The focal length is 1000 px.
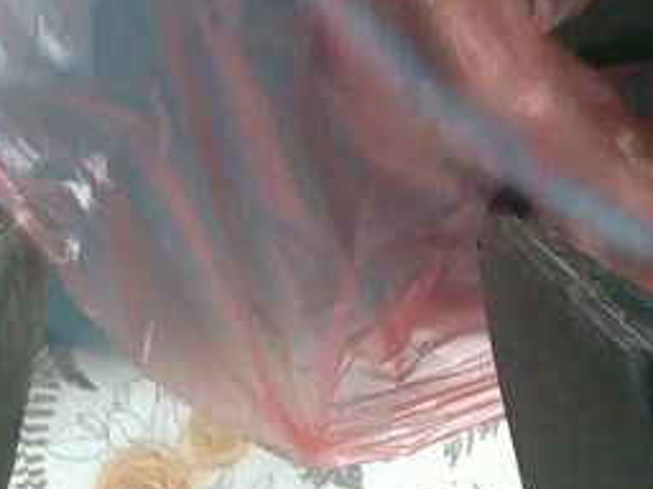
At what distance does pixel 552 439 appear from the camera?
0.394ft

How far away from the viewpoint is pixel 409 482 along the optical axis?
1.494 feet

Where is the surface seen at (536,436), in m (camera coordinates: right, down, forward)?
(0.025, 0.023, 0.127)

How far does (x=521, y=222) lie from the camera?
137mm

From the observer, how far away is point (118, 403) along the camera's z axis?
392mm

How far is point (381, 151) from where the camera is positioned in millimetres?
141

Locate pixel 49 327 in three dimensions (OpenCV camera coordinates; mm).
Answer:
(-106, 31, 385)

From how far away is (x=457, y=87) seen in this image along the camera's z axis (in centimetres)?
13.6

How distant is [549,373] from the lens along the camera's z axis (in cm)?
12.0

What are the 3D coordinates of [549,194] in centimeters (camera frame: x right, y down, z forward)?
(3.2, -0.7, 14.6)

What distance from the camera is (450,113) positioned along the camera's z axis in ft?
0.448

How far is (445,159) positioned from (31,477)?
0.276 metres

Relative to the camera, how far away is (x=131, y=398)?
39.6cm
